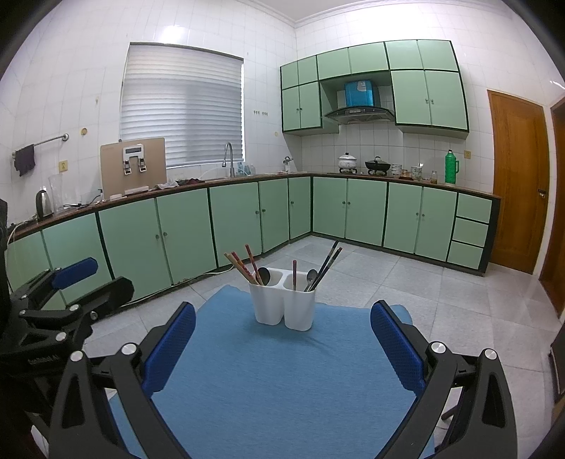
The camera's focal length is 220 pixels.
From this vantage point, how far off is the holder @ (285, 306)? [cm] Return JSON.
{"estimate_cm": 46.7}
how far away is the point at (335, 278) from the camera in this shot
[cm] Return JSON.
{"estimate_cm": 170.2}
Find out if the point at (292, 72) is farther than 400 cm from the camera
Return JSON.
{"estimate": false}
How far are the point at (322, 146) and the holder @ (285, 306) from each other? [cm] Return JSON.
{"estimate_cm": 290.3}
